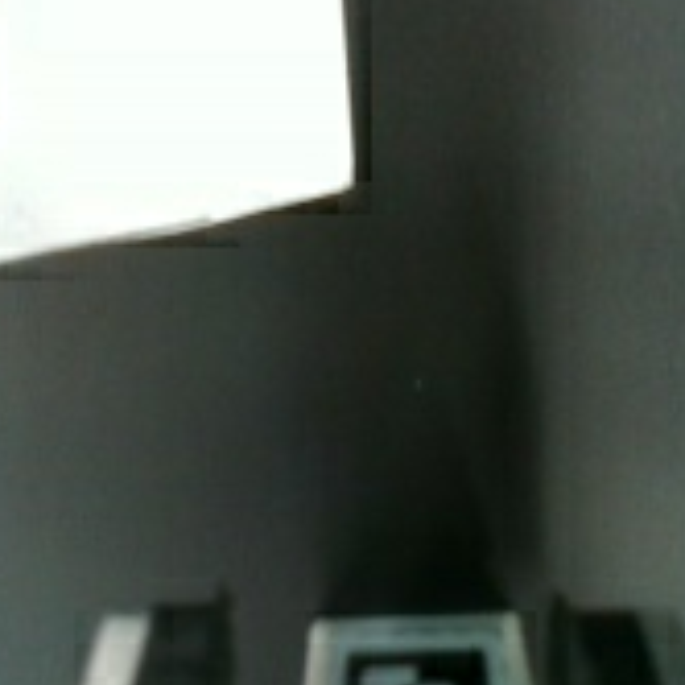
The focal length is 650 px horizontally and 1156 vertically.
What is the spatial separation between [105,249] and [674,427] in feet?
0.27

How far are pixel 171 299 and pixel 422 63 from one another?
0.134ft

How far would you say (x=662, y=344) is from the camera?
0.09 m

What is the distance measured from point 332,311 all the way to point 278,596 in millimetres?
27

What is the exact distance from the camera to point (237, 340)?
0.10 m

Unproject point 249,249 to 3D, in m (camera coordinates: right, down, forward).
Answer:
(-0.013, -0.008, 0.093)

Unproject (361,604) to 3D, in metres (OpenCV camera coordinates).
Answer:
(0.003, 0.023, 0.100)

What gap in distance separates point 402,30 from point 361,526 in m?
0.04

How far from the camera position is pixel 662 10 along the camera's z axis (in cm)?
8.6

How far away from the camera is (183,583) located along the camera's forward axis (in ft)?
0.33

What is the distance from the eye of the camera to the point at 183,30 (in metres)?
0.09

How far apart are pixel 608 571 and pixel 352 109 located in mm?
54

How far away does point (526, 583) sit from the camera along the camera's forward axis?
0.10m

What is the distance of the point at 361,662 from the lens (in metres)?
0.08

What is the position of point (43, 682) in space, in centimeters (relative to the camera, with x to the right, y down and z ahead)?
(-4.8, 3.0, 10.5)

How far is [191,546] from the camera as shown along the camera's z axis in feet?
0.33

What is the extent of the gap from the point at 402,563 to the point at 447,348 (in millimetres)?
20

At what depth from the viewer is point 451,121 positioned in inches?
3.51
